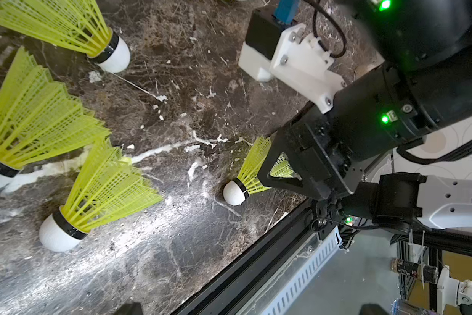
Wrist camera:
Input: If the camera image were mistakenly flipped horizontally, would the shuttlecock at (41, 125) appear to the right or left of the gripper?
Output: right
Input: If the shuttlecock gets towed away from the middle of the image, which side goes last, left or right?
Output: right
